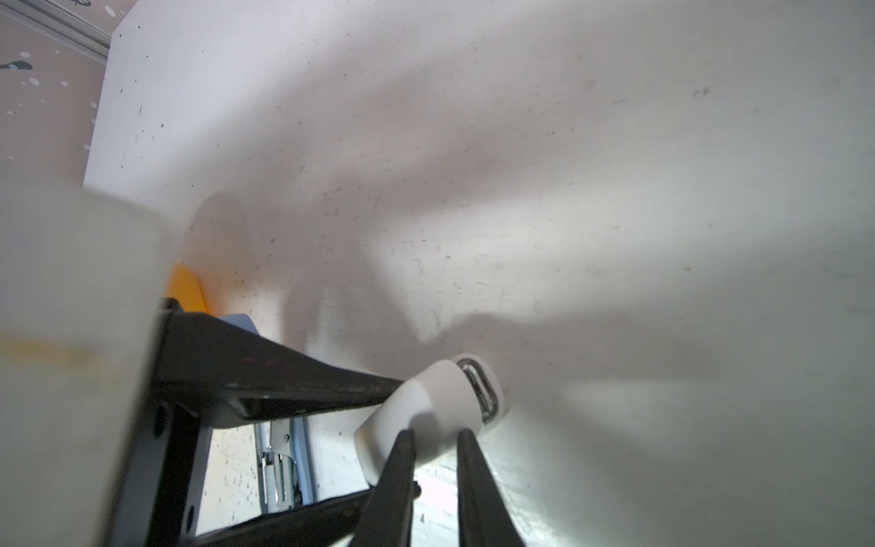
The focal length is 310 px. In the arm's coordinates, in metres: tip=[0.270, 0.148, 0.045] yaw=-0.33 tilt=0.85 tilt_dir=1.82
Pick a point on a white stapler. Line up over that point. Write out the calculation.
White stapler: pixel (438, 391)
Where the gripper would land: (435, 442)
Gap right in the image ≈ 0.000 m
Gap up in the image ≈ 0.014 m
Image right, in the arm's axes = (cos(yaw), sin(yaw)) = (cos(-0.33), sin(-0.33)) = (0.946, -0.324)
Image up, in the arm's axes = (-sin(yaw), cos(yaw)) = (0.324, 0.946)
Move = gap right · image right + gap up · image up = 0.000 · (0.946, -0.324) + 0.014 · (0.324, 0.946) = (0.005, 0.013) m
Target = tip + move = (0.270, 0.148) + (0.005, 0.013) = (0.275, 0.161) m
Distance to move = √(0.005² + 0.013²) = 0.014 m
Already lined up (within 0.02 m)? 0.014 < 0.02, so yes
